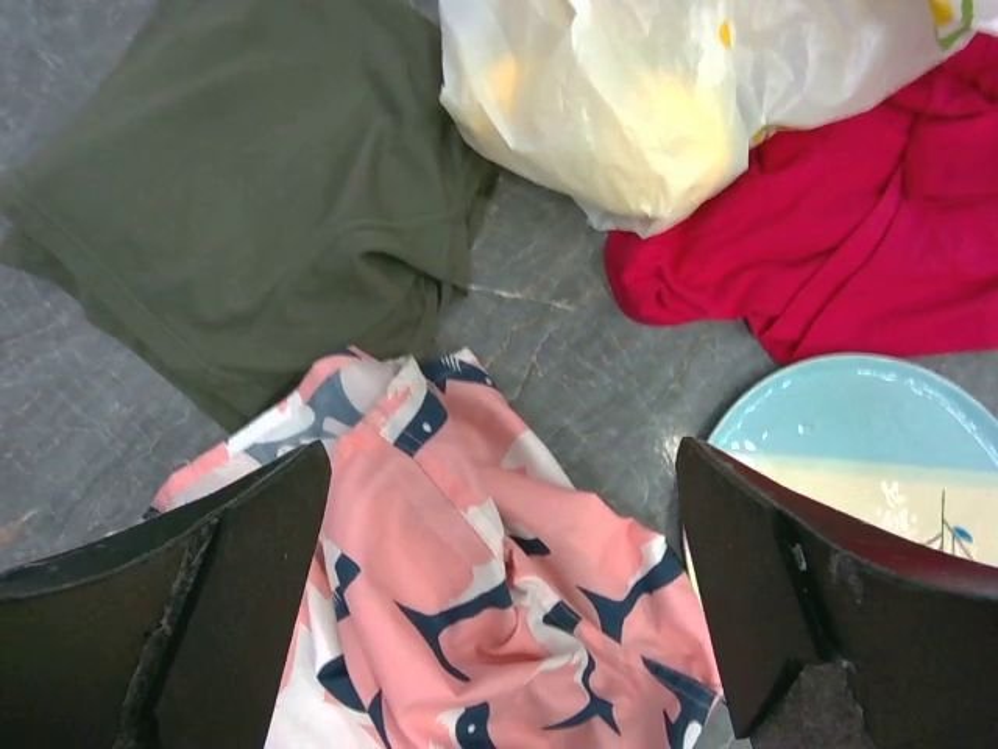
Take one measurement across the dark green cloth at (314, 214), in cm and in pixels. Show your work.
True size ≈ 23.5 cm
Opposite edges: (117, 67), (440, 308)
Size in the image = √((440 − 117)² + (308 − 67)²) = 403 px
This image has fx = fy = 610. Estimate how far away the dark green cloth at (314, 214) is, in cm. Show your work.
Distance = focal length × true size / size in the image = 610 × 23.5 / 403 = 35.6 cm
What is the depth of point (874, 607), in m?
0.067
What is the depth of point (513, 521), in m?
0.319
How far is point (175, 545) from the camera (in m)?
0.081
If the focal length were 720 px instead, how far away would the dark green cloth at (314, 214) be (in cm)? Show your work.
Distance = focal length × true size / size in the image = 720 × 23.5 / 403 = 42.0 cm
